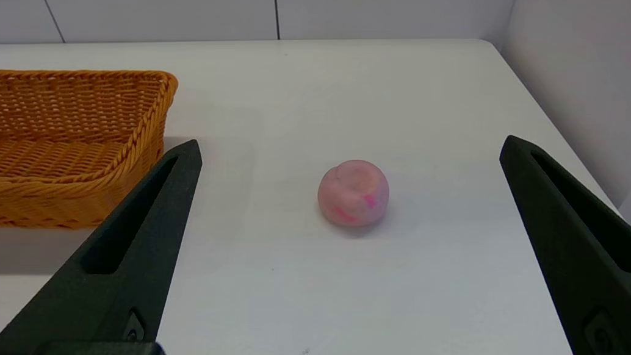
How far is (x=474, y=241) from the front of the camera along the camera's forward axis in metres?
0.353

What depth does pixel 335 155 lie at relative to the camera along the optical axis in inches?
17.76

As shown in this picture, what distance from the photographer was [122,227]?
9.0 centimetres

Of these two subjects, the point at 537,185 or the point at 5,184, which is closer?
the point at 537,185

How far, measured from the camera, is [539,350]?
28.0cm

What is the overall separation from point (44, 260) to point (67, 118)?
191 mm

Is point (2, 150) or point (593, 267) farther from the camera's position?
point (2, 150)

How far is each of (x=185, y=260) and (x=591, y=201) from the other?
322mm

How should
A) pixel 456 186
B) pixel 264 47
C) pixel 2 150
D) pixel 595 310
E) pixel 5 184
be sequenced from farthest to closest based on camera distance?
pixel 264 47
pixel 2 150
pixel 456 186
pixel 5 184
pixel 595 310

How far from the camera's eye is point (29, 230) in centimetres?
38.6

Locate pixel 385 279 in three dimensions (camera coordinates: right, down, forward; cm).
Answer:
(5.8, 8.4, 32.8)

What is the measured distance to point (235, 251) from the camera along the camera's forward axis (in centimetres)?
35.6

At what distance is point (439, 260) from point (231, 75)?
426mm

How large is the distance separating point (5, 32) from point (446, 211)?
0.851m

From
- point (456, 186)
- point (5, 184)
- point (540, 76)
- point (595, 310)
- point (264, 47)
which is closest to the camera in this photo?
point (595, 310)

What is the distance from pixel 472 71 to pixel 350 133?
24.6 centimetres

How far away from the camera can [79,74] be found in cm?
43.9

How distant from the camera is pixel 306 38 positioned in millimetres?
704

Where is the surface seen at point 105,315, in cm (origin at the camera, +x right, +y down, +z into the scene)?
(-3.6, 2.4, 6.8)

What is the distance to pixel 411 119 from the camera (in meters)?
0.500

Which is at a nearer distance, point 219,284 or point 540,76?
point 219,284

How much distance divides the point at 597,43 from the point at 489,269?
326 mm

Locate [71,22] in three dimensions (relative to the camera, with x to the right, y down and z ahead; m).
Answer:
(-0.447, -0.284, 0.708)
